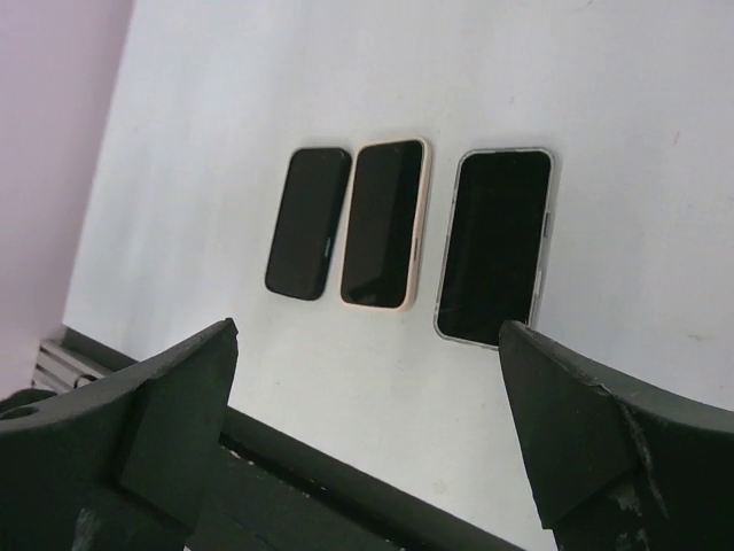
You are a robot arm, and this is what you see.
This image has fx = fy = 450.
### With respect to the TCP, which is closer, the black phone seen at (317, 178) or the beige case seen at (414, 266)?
beige case

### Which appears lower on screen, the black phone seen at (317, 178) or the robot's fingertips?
the robot's fingertips

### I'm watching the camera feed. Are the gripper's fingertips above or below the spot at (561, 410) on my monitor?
above

